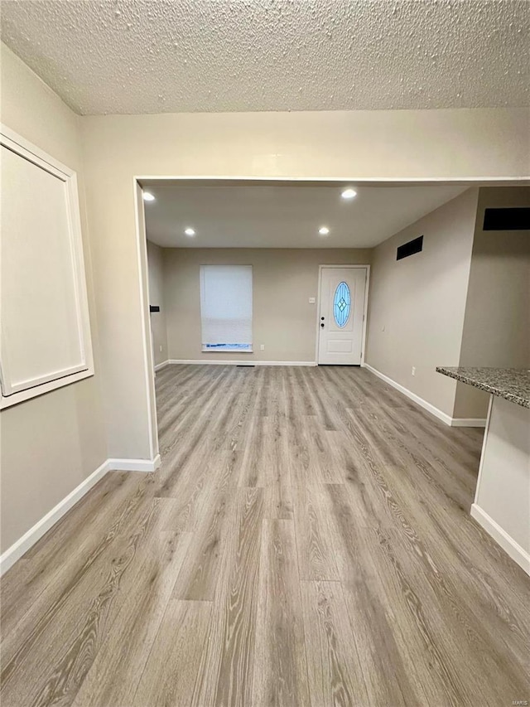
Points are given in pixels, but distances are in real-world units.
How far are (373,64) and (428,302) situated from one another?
2.58 meters

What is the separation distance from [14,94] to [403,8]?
184cm

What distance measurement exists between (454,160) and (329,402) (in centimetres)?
266

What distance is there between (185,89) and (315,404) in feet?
10.3

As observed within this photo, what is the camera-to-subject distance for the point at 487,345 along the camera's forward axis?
2.64m

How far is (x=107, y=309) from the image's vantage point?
181 cm

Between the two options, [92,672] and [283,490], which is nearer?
[92,672]

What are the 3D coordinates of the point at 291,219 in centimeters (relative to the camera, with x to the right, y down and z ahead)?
(37, -188, 356)

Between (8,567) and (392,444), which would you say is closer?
(8,567)

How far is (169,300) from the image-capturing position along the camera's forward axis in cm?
564

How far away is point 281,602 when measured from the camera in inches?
43.0

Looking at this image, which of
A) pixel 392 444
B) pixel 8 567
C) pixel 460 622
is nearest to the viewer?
pixel 460 622

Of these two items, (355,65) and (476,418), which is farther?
(476,418)

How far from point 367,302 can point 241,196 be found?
3613 millimetres

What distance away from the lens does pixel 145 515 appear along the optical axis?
155 centimetres

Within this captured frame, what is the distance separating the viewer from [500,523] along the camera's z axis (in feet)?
4.55

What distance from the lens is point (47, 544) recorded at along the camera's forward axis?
1359 mm

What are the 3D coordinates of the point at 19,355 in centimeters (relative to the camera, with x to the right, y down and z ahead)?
(-125, 1, 130)

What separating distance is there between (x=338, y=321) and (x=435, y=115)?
4052 mm

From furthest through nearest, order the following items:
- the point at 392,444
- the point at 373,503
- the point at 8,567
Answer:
the point at 392,444
the point at 373,503
the point at 8,567

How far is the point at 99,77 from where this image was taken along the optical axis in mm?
1384

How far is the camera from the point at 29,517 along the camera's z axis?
1.34 meters

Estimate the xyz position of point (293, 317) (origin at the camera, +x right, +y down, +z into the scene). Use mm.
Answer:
(624, -778, 5551)
